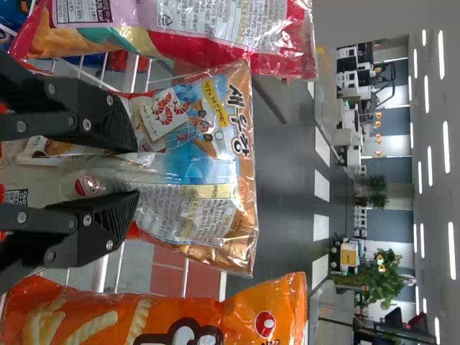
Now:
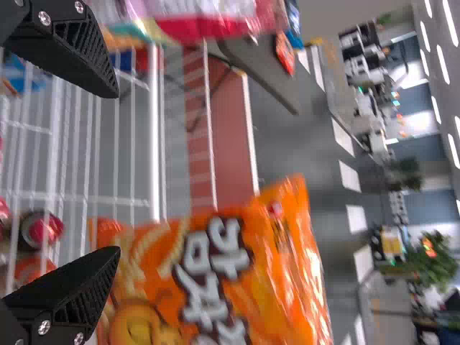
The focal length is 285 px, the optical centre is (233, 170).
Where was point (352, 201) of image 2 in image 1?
[320, 210]
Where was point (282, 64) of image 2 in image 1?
hidden
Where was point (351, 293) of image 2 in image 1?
hidden
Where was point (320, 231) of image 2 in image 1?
[284, 235]
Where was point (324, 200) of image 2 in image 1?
[294, 206]
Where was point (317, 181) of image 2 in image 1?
[290, 186]
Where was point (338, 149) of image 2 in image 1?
[315, 157]
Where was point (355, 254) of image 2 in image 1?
[314, 262]
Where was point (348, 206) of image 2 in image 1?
[315, 214]
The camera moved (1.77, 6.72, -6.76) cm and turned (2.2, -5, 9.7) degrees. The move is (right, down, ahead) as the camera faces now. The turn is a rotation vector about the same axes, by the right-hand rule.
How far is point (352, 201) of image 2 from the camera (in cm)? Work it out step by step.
In image 1: (320, 210)
Lens distortion: small
With the camera's turn undone = (320, 210) rotated by (-2.2, 5, -9.7) degrees = (355, 205)
Disparity in y = 205 - 201 = 4 px, too small to triangulate
Estimated depth ≈ 578.1 cm
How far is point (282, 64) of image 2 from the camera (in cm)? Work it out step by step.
In image 1: hidden, so can't triangulate
Estimated depth ≈ 143.9 cm
